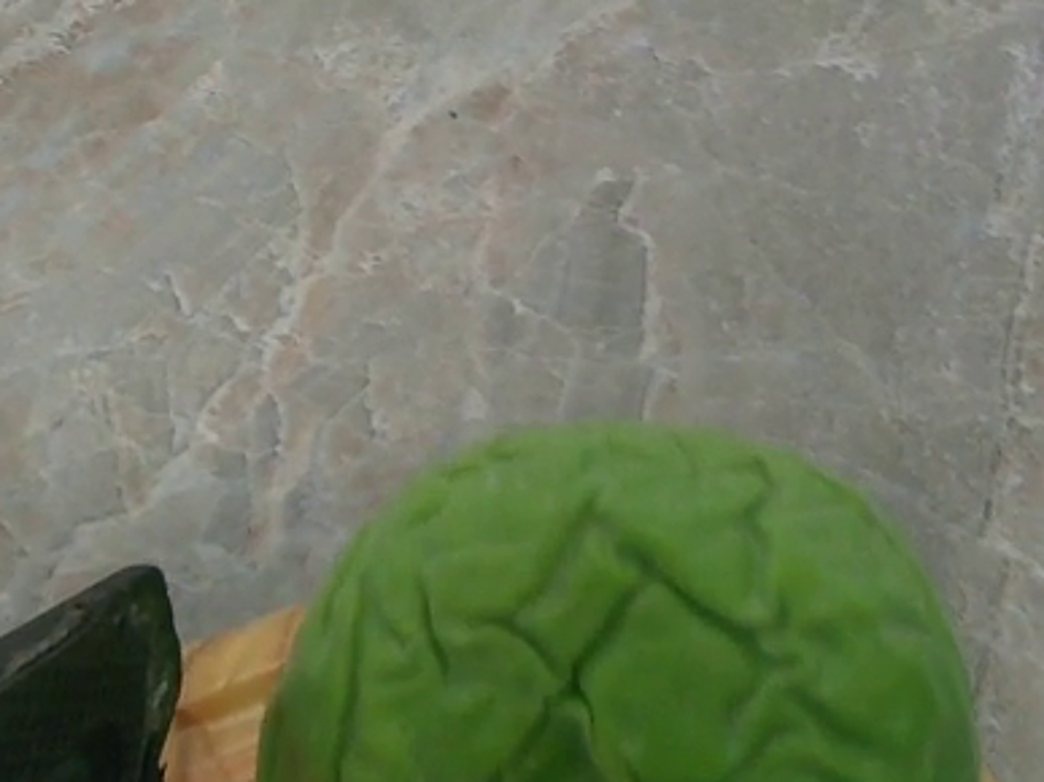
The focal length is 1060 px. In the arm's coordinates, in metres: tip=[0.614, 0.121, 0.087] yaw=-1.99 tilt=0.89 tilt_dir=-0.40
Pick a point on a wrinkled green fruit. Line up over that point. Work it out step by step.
Wrinkled green fruit: at (613, 640)
Spot straight below the gripper: (682, 621)
Error right in the image ≈ -0.005 m
Error up in the image ≈ -0.002 m
Image right, in the arm's axes = (cos(yaw), sin(yaw)) = (cos(-1.99), sin(-1.99)) = (-0.407, -0.913)
Image up, in the arm's axes = (-sin(yaw), cos(yaw)) = (0.913, -0.407)
Move = error right × image right + error up × image up = -0.005 × (-0.407, -0.913) + (-0.002) × (0.913, -0.407) = (0.000, 0.005) m
New position = tip + move = (0.614, 0.121) + (0.000, 0.005) = (0.614, 0.126) m
Distance to move = √(0.000² + 0.005²) = 0.005 m
Already lined up (within 0.02 m)? 0.005 < 0.02, so yes
